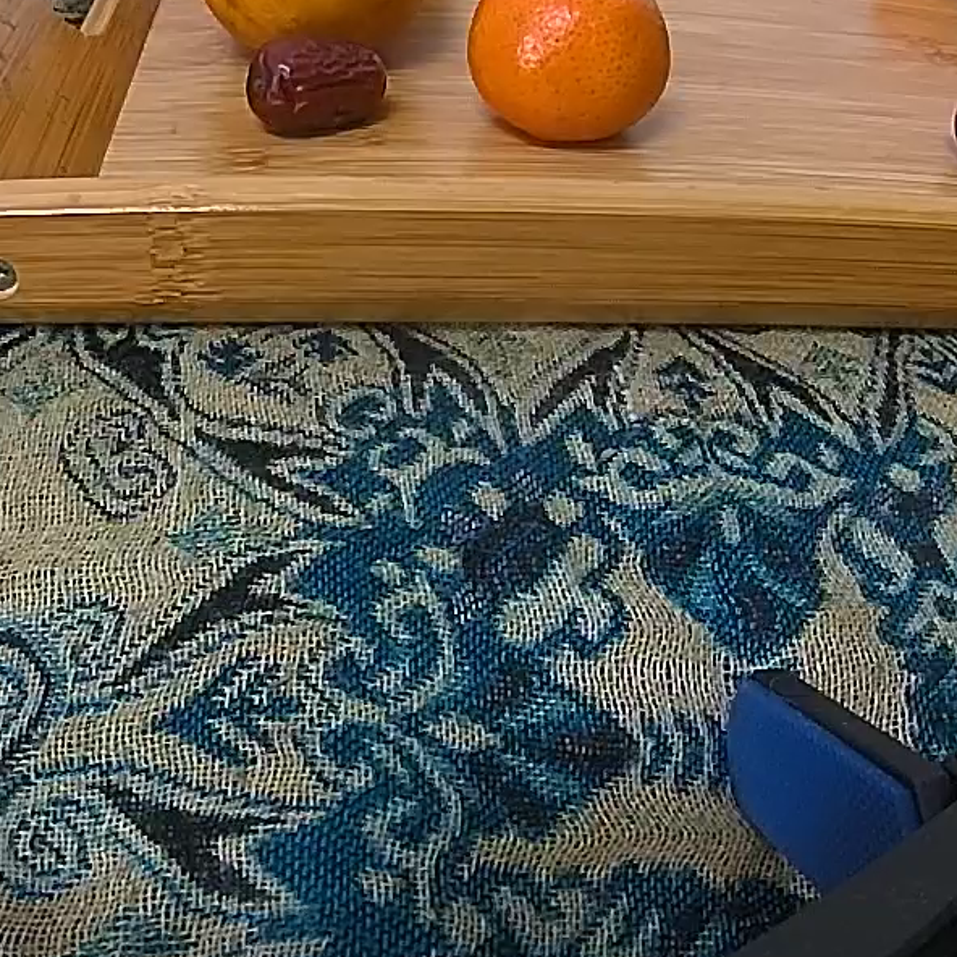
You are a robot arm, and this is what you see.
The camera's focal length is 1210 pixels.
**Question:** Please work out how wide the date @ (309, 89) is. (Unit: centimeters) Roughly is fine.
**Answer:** 2 centimeters

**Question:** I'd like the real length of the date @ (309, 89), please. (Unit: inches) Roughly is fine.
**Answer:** 1 inch

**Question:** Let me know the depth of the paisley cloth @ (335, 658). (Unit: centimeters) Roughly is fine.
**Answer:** 16 centimeters

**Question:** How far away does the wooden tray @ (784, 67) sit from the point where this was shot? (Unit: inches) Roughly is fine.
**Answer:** 11 inches

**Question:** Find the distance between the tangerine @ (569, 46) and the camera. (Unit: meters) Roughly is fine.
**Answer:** 0.23 meters

